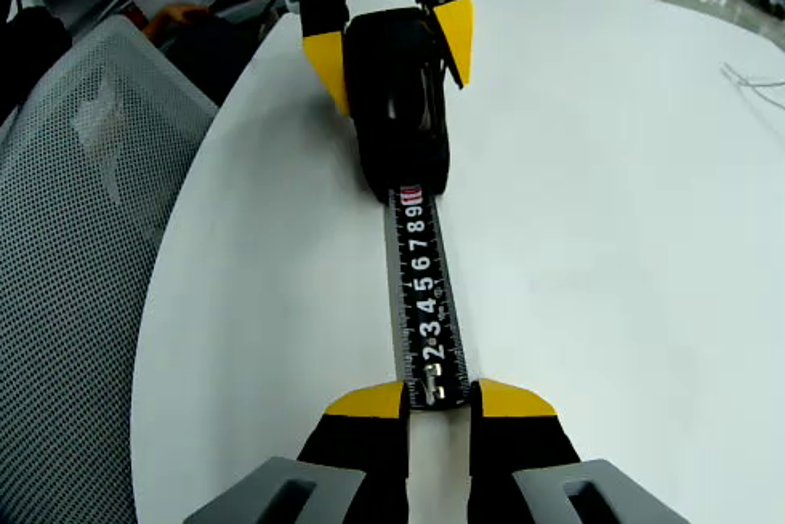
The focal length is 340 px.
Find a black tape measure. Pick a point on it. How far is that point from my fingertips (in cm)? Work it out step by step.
Where the fingertips would meet: at (450, 368), depth ≈ 12.5 cm
Black tape measure: at (434, 374), depth ≈ 11.5 cm
Ahead = object depth - fingertip depth = 11.5 - 12.5 = -1.0 cm
Right of the fingertips ≈ -0.6 cm
Down from the fingertips ≈ -0.3 cm
Total distance = √(ahead² + right² + down²) = √((-1.0)² + (-0.6)² + (-0.3)²) = 1.2 cm
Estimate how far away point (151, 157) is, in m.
0.21
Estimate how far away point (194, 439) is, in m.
0.10
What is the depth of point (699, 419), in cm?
10.0
